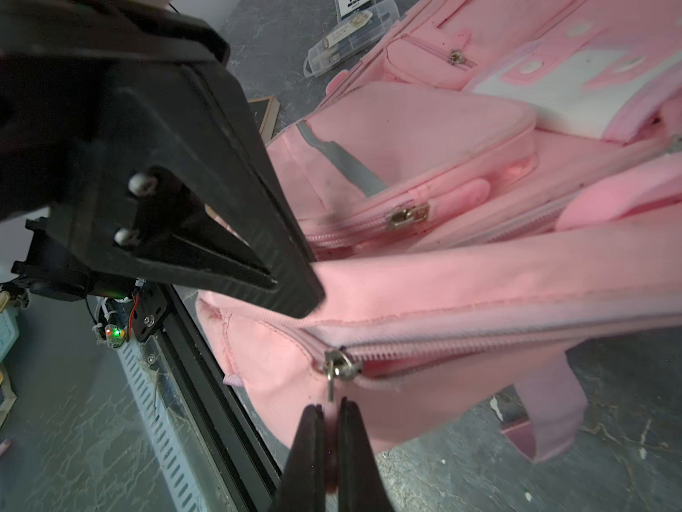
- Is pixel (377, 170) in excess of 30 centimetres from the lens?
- No
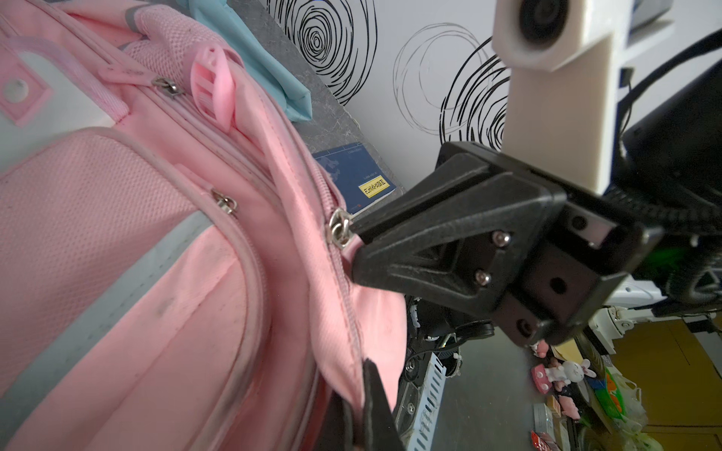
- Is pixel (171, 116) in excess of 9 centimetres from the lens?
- Yes
